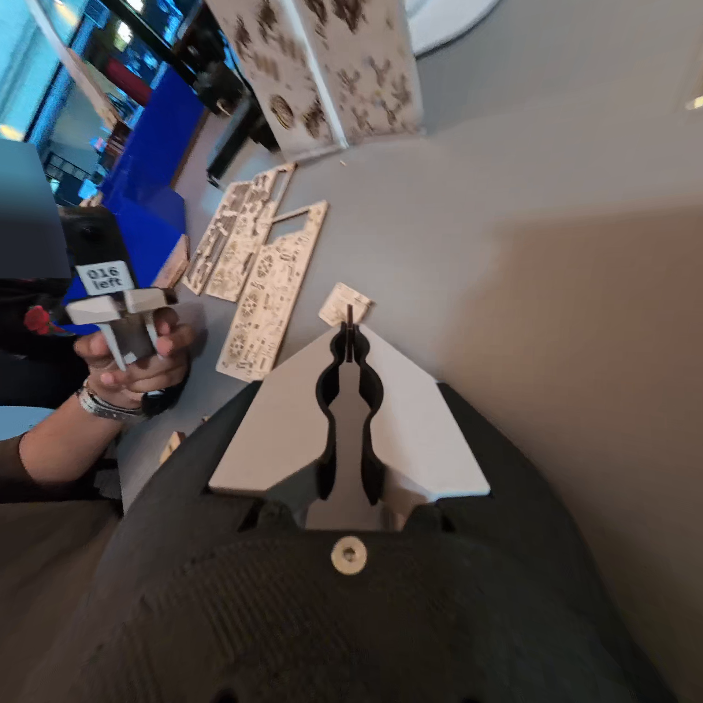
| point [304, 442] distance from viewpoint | 0.074 m |
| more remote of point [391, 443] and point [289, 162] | Point [289, 162] |
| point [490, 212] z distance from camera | 0.150 m |
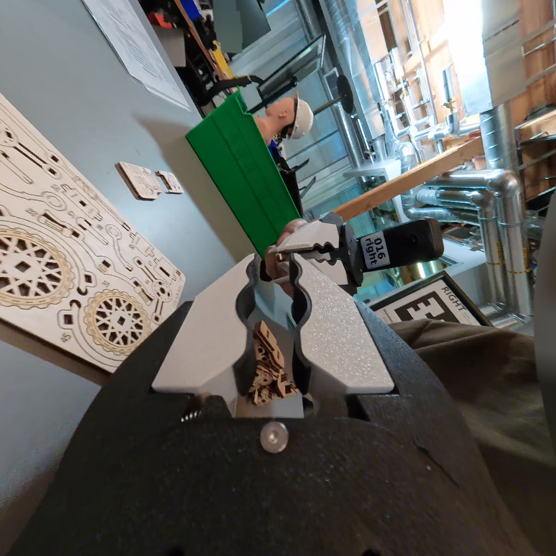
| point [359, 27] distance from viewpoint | 3.538 m |
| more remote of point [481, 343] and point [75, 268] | Point [481, 343] |
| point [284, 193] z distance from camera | 0.390 m |
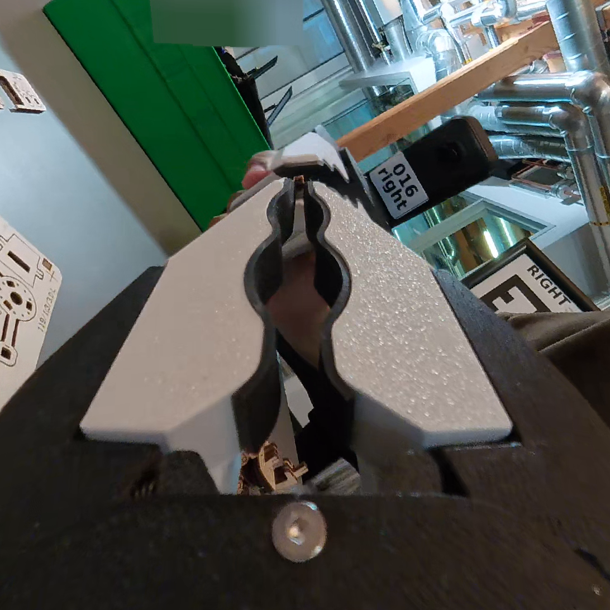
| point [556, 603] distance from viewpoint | 0.051 m |
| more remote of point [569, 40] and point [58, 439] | Point [569, 40] |
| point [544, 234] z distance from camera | 3.221 m |
